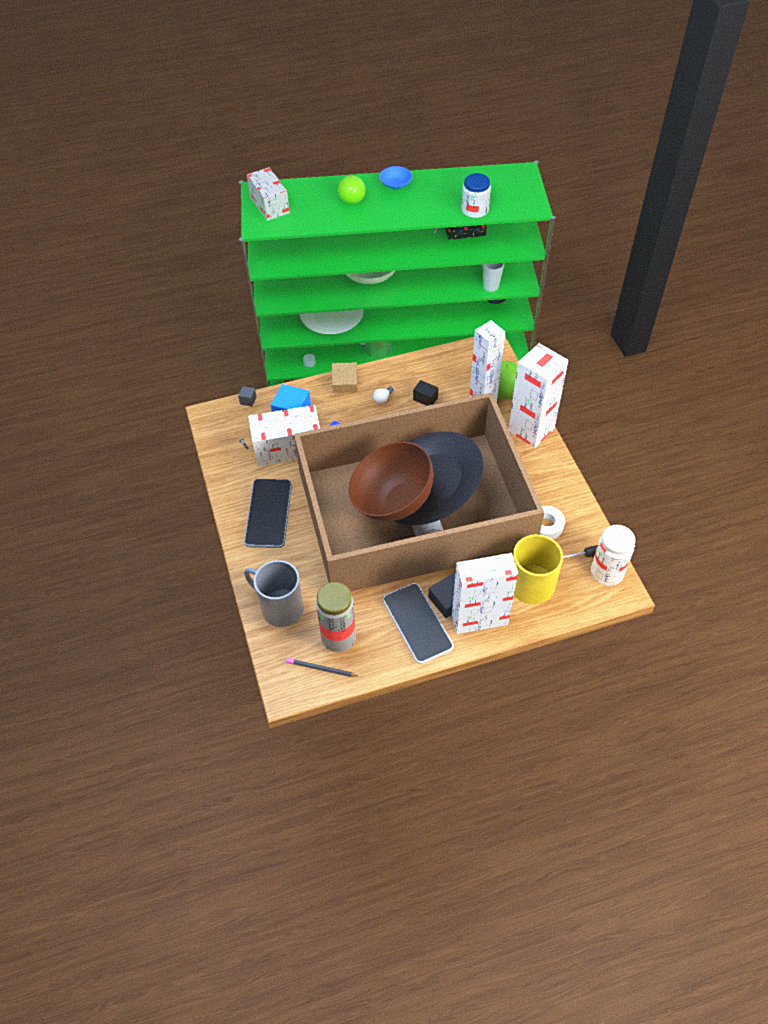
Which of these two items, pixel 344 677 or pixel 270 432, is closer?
pixel 344 677

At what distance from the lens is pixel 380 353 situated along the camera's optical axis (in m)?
3.076

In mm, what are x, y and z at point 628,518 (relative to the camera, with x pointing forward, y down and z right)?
(2892, 20, 750)

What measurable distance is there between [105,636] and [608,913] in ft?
4.999

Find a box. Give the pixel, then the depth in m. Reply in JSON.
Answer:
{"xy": [344, 377], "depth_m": 2.019}

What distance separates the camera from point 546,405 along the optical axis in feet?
6.049

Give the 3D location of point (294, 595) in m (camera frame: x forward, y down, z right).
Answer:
(1.645, 0.146, -0.156)

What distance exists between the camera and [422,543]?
167.5 centimetres

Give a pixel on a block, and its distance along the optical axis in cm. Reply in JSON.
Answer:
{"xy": [425, 393], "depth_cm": 198.1}

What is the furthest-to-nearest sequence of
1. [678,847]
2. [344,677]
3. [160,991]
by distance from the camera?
1. [678,847]
2. [160,991]
3. [344,677]

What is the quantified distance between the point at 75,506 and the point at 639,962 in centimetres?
203.5

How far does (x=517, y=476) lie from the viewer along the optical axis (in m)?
1.782

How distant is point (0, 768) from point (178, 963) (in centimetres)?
70.5

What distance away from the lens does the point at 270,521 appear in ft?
6.003

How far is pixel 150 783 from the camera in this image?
2.439 meters

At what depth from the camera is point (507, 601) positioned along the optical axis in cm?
162.7

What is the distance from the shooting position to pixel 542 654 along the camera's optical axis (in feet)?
8.638

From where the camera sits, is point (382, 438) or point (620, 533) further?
point (382, 438)

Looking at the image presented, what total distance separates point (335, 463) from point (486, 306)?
1326 mm
